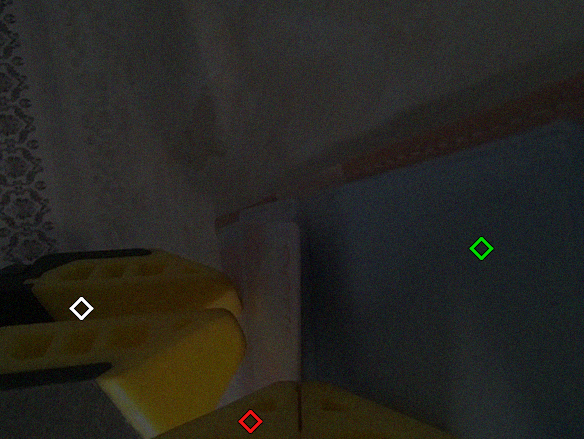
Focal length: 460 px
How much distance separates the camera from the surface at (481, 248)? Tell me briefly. That's 6.8cm.
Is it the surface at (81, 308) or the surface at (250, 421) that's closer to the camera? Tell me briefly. Closer: the surface at (250, 421)
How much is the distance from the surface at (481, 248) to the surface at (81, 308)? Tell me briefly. I get 12.5cm.
